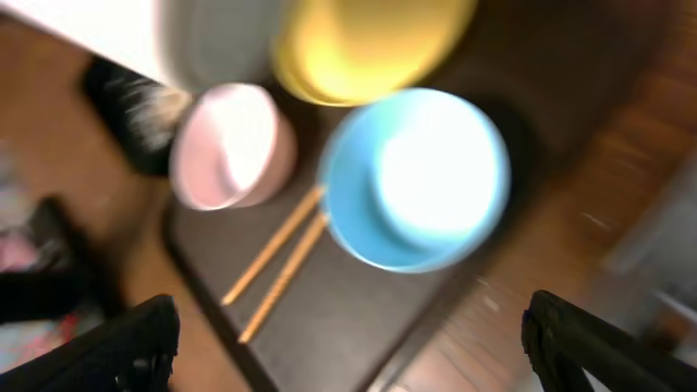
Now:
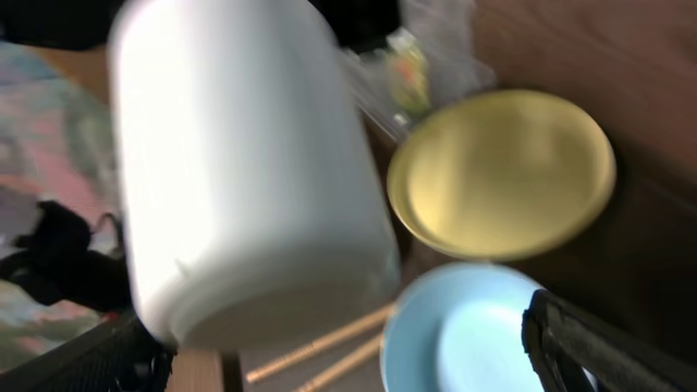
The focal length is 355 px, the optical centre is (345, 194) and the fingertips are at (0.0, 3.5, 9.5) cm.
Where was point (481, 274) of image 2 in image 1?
[399, 98]
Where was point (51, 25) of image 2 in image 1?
out of view
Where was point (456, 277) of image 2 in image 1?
[377, 108]
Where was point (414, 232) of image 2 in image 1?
[317, 100]
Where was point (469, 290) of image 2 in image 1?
[391, 120]
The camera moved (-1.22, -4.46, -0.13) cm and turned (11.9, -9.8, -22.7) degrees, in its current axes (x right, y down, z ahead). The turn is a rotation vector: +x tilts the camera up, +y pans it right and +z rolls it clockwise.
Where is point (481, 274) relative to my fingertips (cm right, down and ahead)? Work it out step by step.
Same point in image 1: (399, 98)
Lens distortion: small
With the camera's turn undone = (399, 98) rotated by (-11.9, 9.8, 22.7) degrees = (479, 210)
Parallax in y = 210 − 274 = -64 px
Pixels from centre = 210 − 194 = 16 px
Depth = (focal length × move down − pixels from centre × move ahead) / parallax = (355 × (-4.46) − 16 × (-0.13)) / (-64) = (-1583.3 − (-2.08)) / (-64) = -1581.22 / (-64) = 24.7 cm
Right of the camera ≈ 9.6 cm
Down from the camera ≈ 5.7 cm
From the fingertips = (right, down, depth) − fingertips = (9.6, 5.7, 24.7) − (0.0, 3.5, 9.5) = (9.6, 2.2, 15.2) cm
If I closed now, would that point be between the fingertips? no
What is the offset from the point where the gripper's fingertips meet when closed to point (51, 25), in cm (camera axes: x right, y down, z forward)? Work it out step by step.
Same point in image 1: out of view, so can't triangulate
Depth by eye ≈ 19.4 cm
Right of the camera ≈ -16.3 cm
Down from the camera ≈ -9.4 cm
From the fingertips = (right, down, depth) − fingertips = (-16.3, -9.4, 19.4) − (0.0, 3.5, 9.5) = (-16.3, -12.9, 9.9) cm
If I closed now, would that point be between the fingertips? no
